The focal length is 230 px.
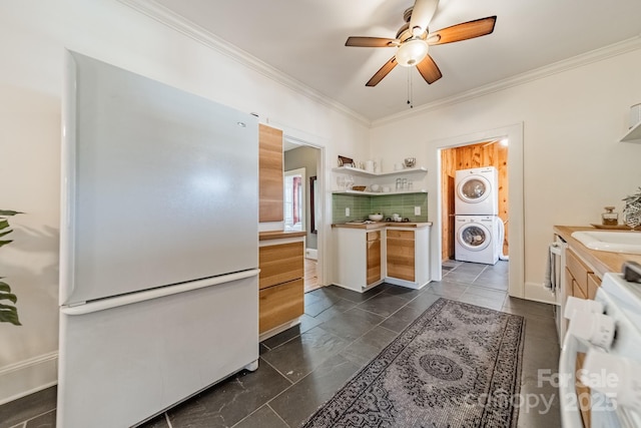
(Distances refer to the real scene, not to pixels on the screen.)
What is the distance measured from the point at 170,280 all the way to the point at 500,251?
581 centimetres

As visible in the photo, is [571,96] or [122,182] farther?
[571,96]

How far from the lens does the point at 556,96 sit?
2.47 metres

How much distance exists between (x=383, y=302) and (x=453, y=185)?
377cm

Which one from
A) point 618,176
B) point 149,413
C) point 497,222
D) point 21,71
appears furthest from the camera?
point 497,222

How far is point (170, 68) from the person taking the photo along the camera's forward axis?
1863 mm

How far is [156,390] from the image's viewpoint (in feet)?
3.64

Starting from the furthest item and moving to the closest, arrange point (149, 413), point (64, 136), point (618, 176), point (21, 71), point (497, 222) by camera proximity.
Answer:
point (497, 222), point (618, 176), point (21, 71), point (149, 413), point (64, 136)

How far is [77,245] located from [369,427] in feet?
5.04

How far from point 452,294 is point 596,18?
2831 millimetres

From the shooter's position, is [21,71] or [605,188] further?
[605,188]

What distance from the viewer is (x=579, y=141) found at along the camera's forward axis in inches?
92.7

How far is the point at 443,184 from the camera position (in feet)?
14.7

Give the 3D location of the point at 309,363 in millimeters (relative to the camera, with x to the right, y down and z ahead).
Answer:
(-74, 1044, 1585)

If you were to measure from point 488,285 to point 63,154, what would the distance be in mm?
4176

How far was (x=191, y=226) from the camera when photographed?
3.96ft

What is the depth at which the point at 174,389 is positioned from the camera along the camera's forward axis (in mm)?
1164

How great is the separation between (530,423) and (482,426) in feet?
0.84

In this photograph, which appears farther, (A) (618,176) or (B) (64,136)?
(A) (618,176)

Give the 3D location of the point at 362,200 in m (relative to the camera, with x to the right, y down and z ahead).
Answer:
(0.71, -0.22, 3.85)

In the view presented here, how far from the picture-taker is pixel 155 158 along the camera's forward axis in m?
1.10

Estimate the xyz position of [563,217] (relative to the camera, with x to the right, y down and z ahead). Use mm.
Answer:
(2606, 32, 2430)

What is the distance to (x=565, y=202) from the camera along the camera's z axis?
242 cm
